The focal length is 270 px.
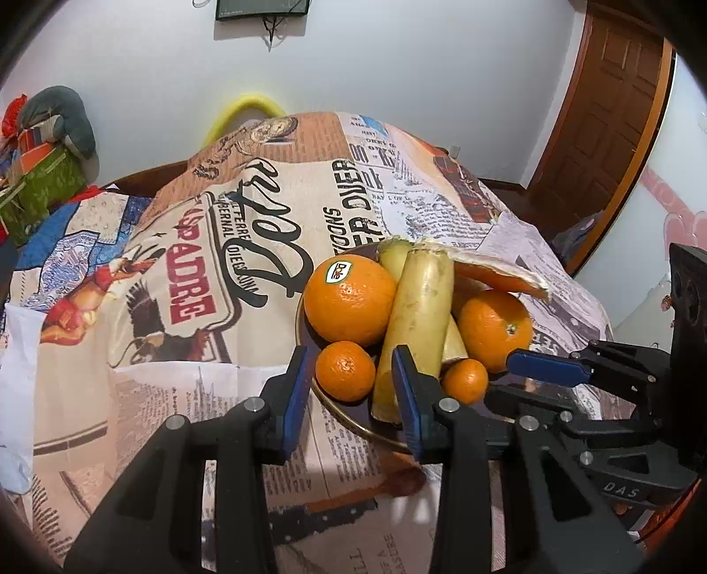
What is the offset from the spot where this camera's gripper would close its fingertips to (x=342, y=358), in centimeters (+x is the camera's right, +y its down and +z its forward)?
(-0.7, 0.7, 2.0)

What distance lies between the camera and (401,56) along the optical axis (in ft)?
3.306

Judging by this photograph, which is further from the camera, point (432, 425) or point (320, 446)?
point (320, 446)

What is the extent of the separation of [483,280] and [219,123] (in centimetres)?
135.1

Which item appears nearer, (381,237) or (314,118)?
(381,237)

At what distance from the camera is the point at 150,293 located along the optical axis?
0.611 feet

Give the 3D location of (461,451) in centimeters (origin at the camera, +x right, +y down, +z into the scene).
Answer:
(2.8, 4.4, 5.7)

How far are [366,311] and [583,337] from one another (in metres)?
0.306

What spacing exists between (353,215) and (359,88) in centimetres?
119.5

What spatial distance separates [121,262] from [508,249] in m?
0.464

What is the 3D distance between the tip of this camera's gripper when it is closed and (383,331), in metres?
0.045

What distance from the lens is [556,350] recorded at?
214mm

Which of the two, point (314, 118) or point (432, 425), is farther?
point (314, 118)

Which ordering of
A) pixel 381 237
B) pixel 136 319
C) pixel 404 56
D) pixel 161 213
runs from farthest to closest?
pixel 404 56 > pixel 161 213 > pixel 381 237 > pixel 136 319

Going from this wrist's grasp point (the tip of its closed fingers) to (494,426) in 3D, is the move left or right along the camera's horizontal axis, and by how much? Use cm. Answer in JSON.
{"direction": "right", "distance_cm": 4.3}

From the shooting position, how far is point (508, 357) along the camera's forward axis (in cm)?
15.3

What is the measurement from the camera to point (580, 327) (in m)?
0.265

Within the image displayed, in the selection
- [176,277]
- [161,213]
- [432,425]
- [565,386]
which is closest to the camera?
[432,425]

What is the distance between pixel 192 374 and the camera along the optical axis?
0.493 ft

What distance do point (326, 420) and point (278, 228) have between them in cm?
21.8

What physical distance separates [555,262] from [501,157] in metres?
1.846

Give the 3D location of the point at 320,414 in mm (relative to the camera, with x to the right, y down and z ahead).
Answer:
(-22, 83, 158)

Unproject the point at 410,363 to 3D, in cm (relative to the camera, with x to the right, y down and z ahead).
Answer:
(2.2, 3.1, 10.4)

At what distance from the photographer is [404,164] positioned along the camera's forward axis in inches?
18.85

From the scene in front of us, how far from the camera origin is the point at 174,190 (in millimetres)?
397

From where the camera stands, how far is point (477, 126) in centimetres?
144.3

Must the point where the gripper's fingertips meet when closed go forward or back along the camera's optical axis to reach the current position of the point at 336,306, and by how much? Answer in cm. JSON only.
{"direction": "forward", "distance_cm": 3.2}
